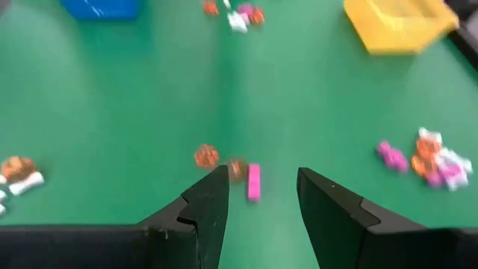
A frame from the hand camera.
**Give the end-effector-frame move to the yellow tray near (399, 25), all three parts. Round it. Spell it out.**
Right by twenty centimetres / up by eight centimetres / forward by twenty-seven centimetres.

